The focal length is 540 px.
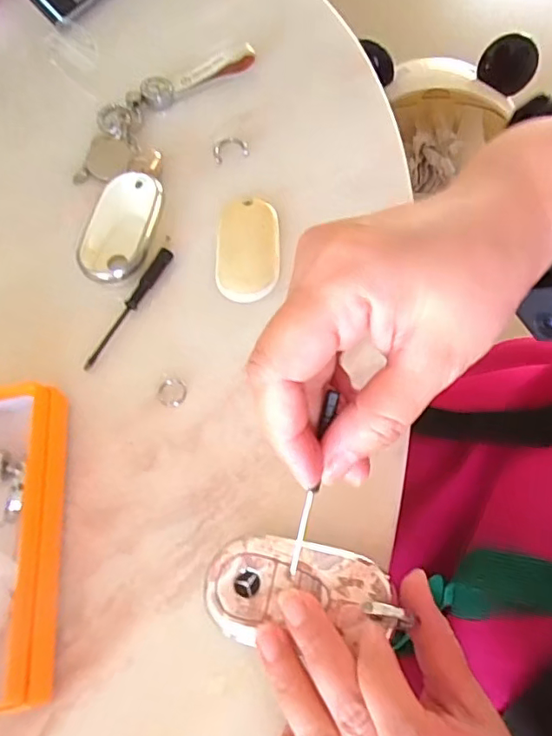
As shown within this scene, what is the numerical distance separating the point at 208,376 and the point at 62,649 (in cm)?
14.7

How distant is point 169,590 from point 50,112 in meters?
0.363

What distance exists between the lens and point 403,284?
162 millimetres

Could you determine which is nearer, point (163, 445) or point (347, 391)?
point (347, 391)

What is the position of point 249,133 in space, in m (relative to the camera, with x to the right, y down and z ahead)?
(-0.019, -0.171, 0.390)

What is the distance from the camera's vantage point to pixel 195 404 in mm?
302

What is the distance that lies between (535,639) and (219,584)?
18.3cm

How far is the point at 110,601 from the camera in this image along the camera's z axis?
26.2 cm

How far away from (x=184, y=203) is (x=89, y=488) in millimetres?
191

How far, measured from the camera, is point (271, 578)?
238 millimetres

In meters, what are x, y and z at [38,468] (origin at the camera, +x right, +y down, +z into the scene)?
(-0.116, 0.049, 0.276)

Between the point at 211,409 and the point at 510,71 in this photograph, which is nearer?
the point at 211,409

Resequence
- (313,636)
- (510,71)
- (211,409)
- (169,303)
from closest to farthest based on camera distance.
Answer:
(313,636)
(211,409)
(169,303)
(510,71)

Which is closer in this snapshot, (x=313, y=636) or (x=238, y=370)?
(x=313, y=636)

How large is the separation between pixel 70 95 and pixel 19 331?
0.683 ft

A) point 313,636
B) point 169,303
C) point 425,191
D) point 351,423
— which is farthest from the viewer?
point 425,191

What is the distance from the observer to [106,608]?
0.856 feet

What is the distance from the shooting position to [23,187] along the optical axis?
0.394 metres

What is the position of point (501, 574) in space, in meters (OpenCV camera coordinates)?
(0.133, 0.121, 0.310)

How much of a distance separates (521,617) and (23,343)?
1.089 ft

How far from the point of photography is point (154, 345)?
32.0 cm

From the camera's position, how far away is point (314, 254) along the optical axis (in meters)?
0.168

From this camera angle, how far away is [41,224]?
0.380 meters
